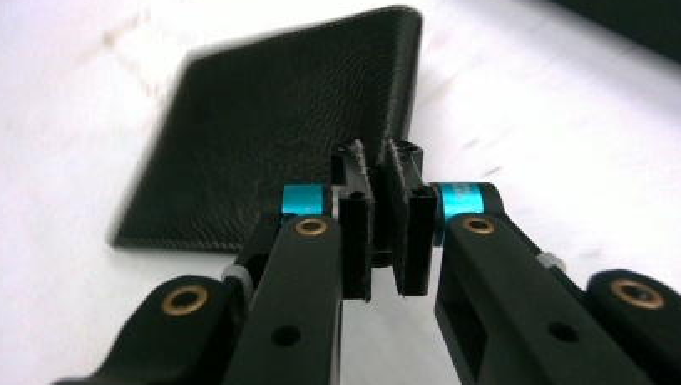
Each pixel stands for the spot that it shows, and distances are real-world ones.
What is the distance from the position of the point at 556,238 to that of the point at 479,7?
0.127 meters

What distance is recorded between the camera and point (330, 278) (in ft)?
0.201

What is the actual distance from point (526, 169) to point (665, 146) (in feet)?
0.173

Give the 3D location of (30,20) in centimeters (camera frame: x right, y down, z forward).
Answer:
(-19.5, -10.8, 22.9)

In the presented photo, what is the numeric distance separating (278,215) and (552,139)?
0.116m

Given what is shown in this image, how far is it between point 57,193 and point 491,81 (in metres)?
0.198

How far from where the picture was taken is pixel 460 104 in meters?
0.156

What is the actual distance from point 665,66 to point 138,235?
0.741 feet

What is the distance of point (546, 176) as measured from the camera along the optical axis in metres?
0.135

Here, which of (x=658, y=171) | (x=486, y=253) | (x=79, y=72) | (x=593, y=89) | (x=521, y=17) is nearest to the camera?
(x=486, y=253)

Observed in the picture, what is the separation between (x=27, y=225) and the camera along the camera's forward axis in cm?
15.4

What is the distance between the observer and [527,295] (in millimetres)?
57

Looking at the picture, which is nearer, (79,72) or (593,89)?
(593,89)

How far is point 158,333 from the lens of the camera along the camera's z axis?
53 millimetres

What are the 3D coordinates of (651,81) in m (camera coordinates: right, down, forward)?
(0.131, -0.047, 0.150)

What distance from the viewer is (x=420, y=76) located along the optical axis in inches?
6.56

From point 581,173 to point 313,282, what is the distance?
0.400 feet

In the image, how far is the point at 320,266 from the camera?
0.064 metres

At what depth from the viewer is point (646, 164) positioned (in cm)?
13.3

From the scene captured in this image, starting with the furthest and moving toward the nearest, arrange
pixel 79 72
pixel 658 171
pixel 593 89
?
pixel 79 72
pixel 593 89
pixel 658 171

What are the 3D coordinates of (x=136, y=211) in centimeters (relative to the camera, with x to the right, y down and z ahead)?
(-8.1, 0.8, 14.5)

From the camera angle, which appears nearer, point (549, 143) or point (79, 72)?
point (549, 143)

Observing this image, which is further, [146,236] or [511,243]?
[146,236]
